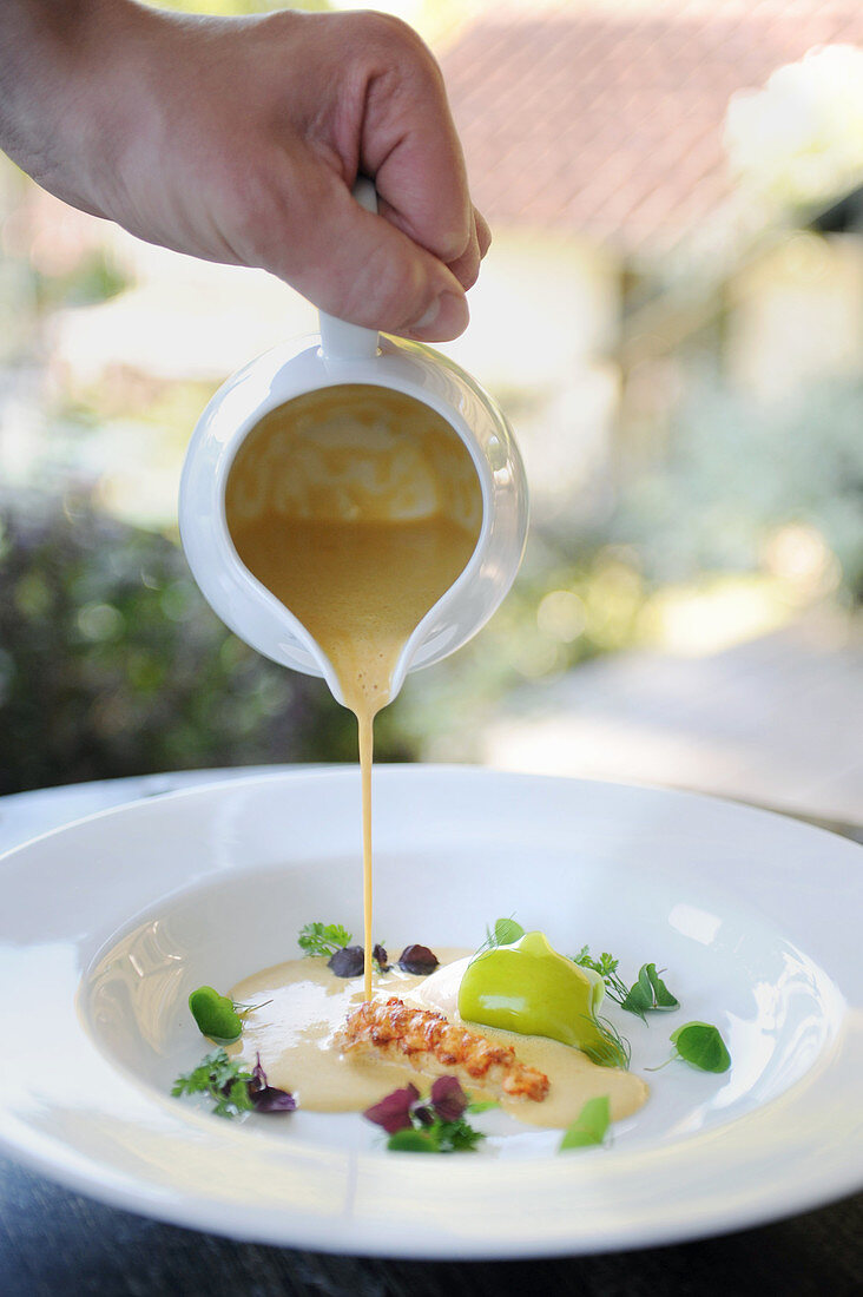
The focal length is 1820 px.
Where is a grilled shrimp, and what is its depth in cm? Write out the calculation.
Position in the image: (439, 1047)
Edges: (348, 1019), (548, 1086)
Size in pixels = √((548 − 348)² + (1086 − 1019)²) = 211 px
Physical size ≈ 5.5 cm
Distance = focal length × physical size / size in pixels = 1820 × 5.5 / 211 = 47.4 cm
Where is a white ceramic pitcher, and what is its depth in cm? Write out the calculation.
Position in the image: (335, 372)
Edges: (179, 522), (514, 445)
Size in pixels = √((514 − 179)² + (522 − 445)²) = 344 px
Physical size ≈ 9.1 cm
Distance = focal length × physical size / size in pixels = 1820 × 9.1 / 344 = 48.1 cm
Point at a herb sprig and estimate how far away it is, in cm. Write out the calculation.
Position in the image: (428, 1119)
Edges: (363, 1116), (493, 1106)
Size in pixels = √((493 − 363)² + (1116 − 1106)²) = 130 px
Physical size ≈ 3.1 cm
Distance = focal length × physical size / size in pixels = 1820 × 3.1 / 130 = 43.4 cm
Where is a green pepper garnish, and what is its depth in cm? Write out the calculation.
Position in the image: (535, 994)
Edges: (466, 970), (606, 1032)
Size in pixels = √((606 − 466)² + (1032 − 970)²) = 153 px
Physical size ≈ 4.1 cm
Distance = focal length × physical size / size in pixels = 1820 × 4.1 / 153 = 48.8 cm
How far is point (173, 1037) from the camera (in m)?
0.482
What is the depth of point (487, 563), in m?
0.485
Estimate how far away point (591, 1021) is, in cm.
48.6
